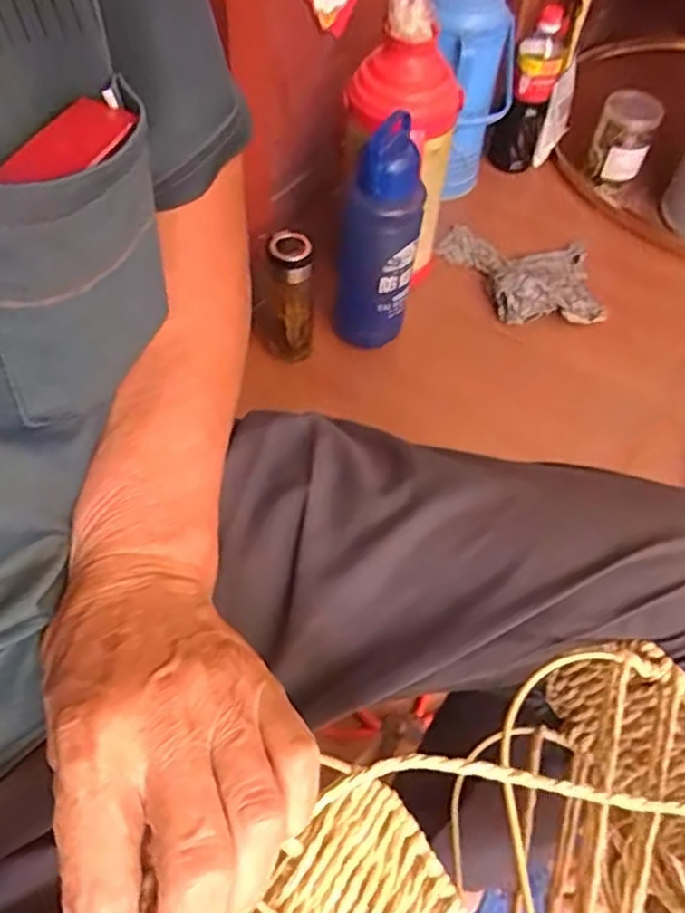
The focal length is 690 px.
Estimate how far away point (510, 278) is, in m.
1.083
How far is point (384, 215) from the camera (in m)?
0.874
